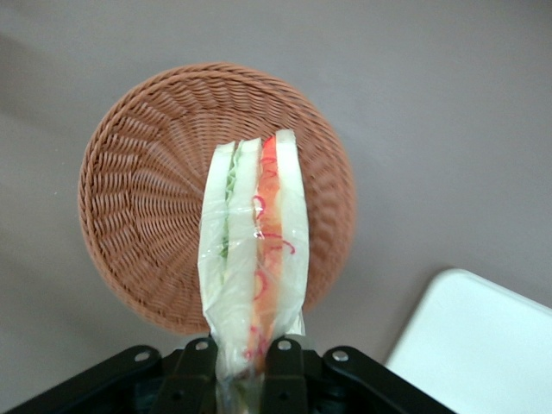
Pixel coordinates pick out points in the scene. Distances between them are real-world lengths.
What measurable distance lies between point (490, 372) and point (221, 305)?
1.417ft

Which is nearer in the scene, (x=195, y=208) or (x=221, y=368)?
(x=221, y=368)

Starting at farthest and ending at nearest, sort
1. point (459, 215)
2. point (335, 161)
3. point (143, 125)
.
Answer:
point (459, 215) → point (143, 125) → point (335, 161)

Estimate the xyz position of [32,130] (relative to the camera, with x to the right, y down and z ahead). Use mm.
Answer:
(-296, -97, 400)

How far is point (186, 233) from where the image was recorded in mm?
395

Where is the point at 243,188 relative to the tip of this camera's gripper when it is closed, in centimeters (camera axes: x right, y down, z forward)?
(-0.5, -6.4, 0.6)

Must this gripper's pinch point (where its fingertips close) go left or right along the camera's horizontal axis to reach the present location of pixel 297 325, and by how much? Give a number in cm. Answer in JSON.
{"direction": "right", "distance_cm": 2.0}

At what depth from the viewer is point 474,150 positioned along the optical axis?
0.38m

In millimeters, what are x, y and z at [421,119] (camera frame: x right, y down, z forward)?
(162, -105, 379)

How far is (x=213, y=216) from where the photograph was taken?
0.16 m

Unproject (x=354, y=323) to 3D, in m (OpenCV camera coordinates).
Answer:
(0.095, 0.140, 0.416)

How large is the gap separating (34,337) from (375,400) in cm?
50.6

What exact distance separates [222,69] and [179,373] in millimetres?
297

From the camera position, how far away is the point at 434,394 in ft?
1.39

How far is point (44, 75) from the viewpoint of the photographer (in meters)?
0.39

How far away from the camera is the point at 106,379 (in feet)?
0.32

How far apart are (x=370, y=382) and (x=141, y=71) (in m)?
0.40

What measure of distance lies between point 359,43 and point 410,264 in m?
0.26

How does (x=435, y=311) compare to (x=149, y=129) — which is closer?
(x=149, y=129)

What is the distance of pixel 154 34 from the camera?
37.9 centimetres

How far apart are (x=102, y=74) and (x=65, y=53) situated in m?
0.05

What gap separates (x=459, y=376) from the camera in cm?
41.7

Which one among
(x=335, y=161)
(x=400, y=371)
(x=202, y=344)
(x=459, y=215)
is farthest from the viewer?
(x=400, y=371)

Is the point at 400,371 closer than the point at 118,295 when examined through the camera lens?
No

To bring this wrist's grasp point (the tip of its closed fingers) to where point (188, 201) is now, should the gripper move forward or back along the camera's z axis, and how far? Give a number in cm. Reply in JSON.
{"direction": "forward", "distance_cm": 22.6}

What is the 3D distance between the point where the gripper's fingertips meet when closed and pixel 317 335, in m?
0.28

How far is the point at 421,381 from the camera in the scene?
42.1cm
